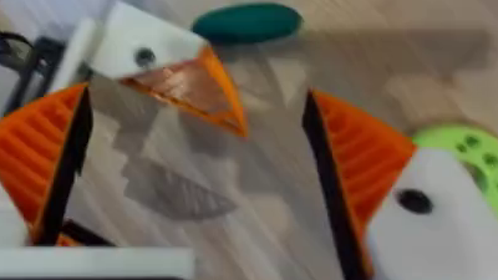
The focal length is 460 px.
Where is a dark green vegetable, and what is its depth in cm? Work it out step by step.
Location: (253, 21)
Opposite edges: (245, 4), (249, 42)
Apparent span = √((249 − 245)² + (42 − 4)²) = 38 px
Actual span ≈ 3.1 cm
Depth = focal length × actual span ÷ apparent span = 460 × 3.1 ÷ 38 = 37.5 cm
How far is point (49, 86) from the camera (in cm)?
23.2
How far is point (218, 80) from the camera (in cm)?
23.7
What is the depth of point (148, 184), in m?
0.43
